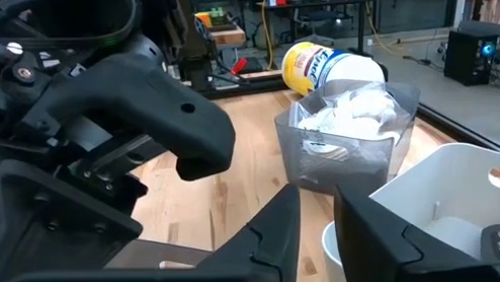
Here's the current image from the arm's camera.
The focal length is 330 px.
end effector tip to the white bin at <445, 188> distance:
253 mm
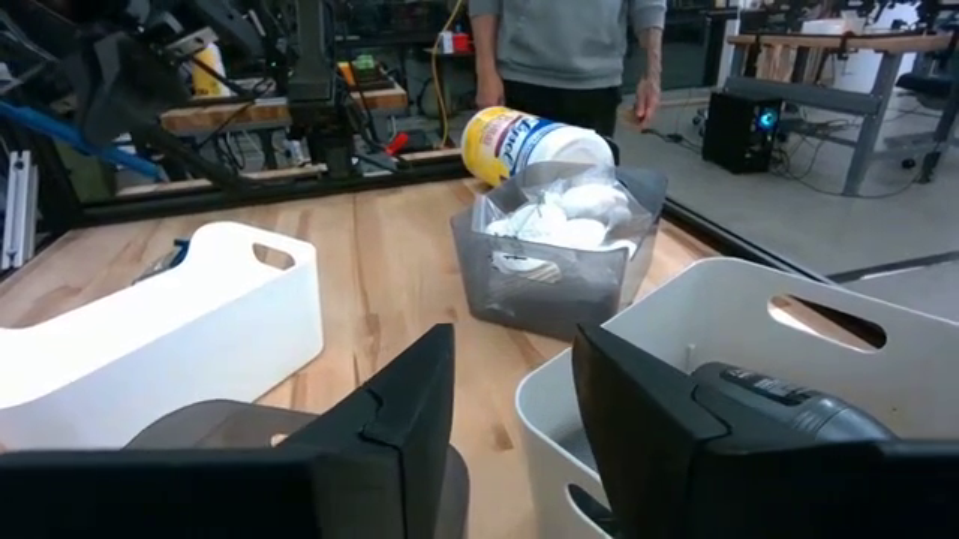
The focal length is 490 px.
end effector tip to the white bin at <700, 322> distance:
250 mm
